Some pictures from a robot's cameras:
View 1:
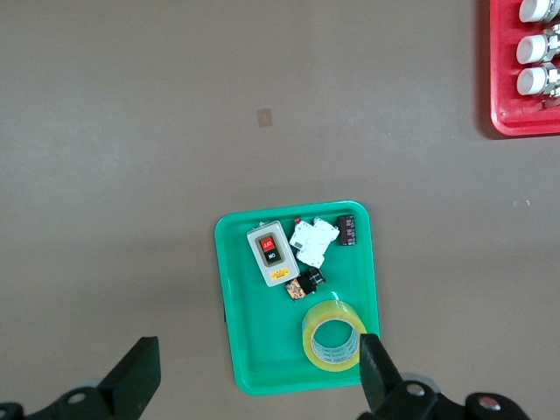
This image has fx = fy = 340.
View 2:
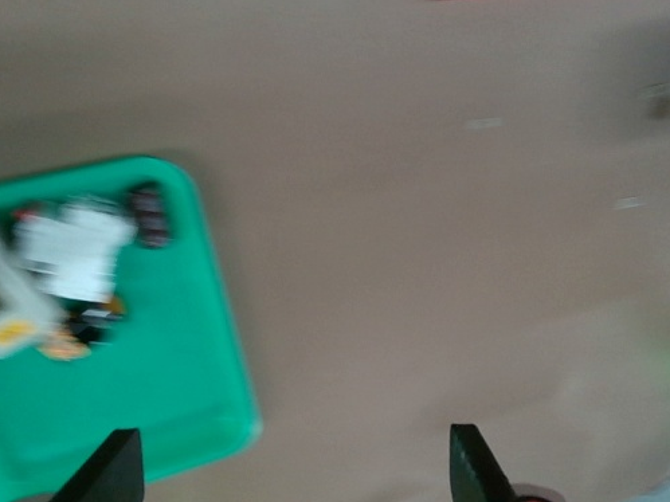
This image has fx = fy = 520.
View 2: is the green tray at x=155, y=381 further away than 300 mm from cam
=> Yes
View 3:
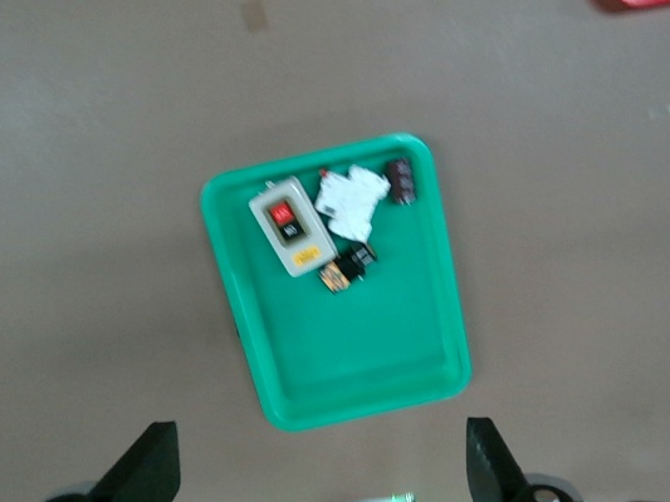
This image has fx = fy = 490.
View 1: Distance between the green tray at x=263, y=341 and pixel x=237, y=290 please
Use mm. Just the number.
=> 111
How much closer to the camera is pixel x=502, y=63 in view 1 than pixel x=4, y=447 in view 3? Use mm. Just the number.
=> 88
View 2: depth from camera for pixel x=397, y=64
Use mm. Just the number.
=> 452
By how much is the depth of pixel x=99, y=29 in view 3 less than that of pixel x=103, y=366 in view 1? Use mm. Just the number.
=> 109
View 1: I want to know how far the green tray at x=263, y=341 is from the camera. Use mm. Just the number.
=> 626
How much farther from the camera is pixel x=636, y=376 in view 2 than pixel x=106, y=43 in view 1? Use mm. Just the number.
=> 217
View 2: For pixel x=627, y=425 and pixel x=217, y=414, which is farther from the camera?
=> pixel x=627, y=425
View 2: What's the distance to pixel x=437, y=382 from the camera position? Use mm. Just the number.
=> 653
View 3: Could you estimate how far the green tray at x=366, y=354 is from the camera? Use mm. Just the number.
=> 622
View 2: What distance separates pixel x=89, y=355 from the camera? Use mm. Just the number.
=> 481
